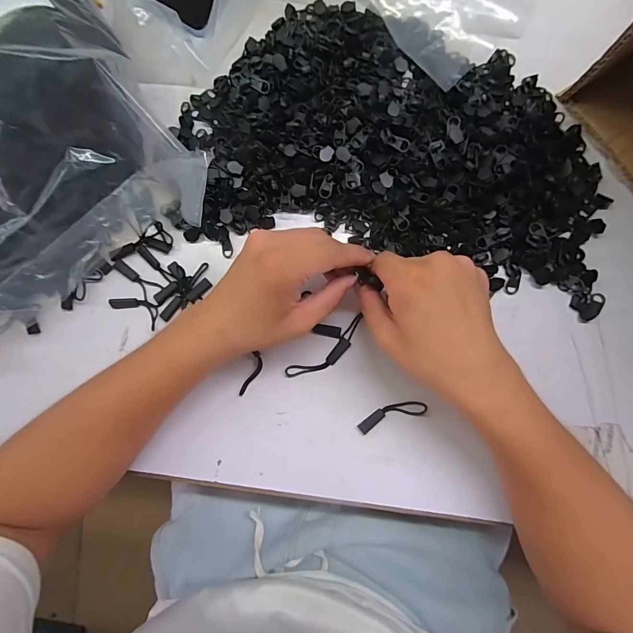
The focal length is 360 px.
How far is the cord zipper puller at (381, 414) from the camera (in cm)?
29.5
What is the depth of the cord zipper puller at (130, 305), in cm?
31.4
